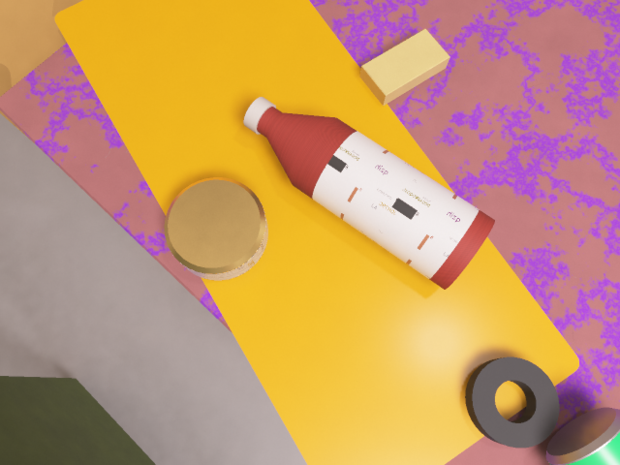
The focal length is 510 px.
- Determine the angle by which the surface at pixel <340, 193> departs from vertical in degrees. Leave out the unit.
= 41
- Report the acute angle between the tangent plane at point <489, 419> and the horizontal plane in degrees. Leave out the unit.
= 0
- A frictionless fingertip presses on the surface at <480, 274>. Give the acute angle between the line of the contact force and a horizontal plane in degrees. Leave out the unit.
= 90
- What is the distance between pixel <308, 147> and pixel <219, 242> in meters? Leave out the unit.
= 0.11
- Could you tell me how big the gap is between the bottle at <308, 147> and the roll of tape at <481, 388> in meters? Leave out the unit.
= 0.07
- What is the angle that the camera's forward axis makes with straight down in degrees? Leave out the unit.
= 17
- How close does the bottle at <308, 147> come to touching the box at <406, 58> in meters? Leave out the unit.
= 0.06
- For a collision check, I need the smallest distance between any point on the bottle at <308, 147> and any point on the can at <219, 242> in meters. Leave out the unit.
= 0.03
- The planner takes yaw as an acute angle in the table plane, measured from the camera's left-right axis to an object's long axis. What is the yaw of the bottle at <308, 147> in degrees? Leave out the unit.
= 36
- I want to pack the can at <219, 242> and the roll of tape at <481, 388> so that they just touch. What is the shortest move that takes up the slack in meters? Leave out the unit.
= 0.20
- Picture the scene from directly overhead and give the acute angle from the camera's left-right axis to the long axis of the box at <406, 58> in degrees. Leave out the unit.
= 34
